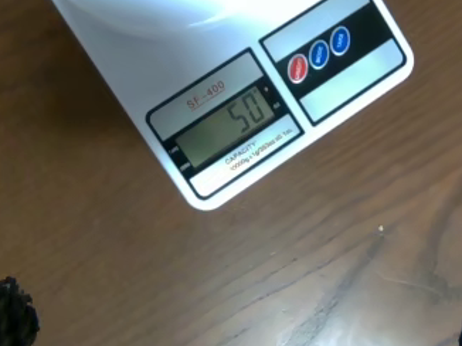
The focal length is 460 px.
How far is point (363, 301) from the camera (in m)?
0.26
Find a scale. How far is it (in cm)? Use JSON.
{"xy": [245, 46], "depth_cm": 24.8}
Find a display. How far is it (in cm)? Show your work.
Location: (243, 115)
Opposite edges: (185, 153), (265, 100)
Size in pixels = sqrt((265 - 185)^2 + (153 - 100)^2) = 96 px
True size ≈ 5.2 cm
Depth = focal length * true size / size in pixels = 460 * 5.2 / 96 = 24.9 cm
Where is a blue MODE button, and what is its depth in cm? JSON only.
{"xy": [340, 38], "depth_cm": 25.5}
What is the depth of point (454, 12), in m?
0.28
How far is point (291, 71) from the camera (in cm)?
25.1
